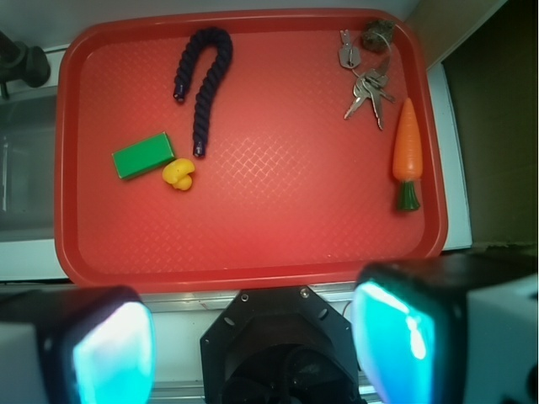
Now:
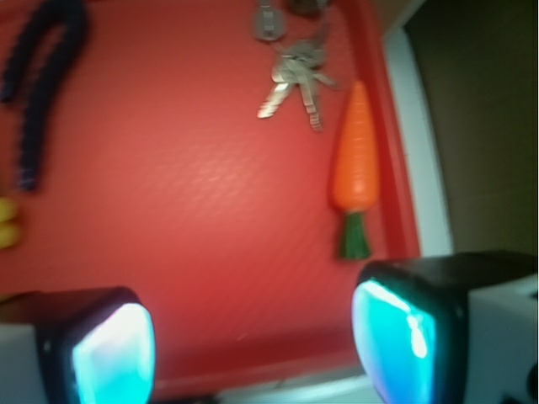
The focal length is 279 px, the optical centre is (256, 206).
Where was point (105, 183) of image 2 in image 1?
[247, 155]
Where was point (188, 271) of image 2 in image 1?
[297, 212]
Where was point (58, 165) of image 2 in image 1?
[216, 142]
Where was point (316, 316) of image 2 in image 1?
[376, 246]
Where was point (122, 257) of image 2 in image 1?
[256, 201]
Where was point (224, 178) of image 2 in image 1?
[321, 155]
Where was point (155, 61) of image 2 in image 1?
[278, 79]
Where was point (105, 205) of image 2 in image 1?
[246, 169]
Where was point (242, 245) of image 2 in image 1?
[331, 198]
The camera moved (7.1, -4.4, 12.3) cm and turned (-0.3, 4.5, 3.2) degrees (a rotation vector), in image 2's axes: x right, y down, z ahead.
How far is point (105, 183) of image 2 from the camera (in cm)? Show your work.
Match in image 1: (247, 155)
Lens distortion: small
Without the rotation = (247, 155) rotated by (0.3, -4.5, -3.2) degrees = (222, 154)
Disparity in x = 222 - 105 = 117 px
Pixels from centre = 222 - 256 = -34 px
Depth = (focal length · move right - pixels from centre · move ahead) / disparity = (279 · 7.1 - (-34) · 12.3) / 117 = (1980.9 - (-418.2)) / 117 = 2399.1 / 117 = 20.5 cm
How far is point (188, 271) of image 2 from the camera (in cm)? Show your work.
Match in image 1: (297, 212)
Lens distortion: small
Without the rotation = (297, 212) rotated by (0.3, -4.5, -3.2) degrees = (275, 209)
Disparity in x = 275 - 188 = 87 px
Pixels from centre = 275 - 256 = 19 px
Depth = (focal length · move right - pixels from centre · move ahead) / disparity = (279 · 7.1 - 19 · 12.3) / 87 = (1980.9 - 233.7) / 87 = 1747.2 / 87 = 20.1 cm
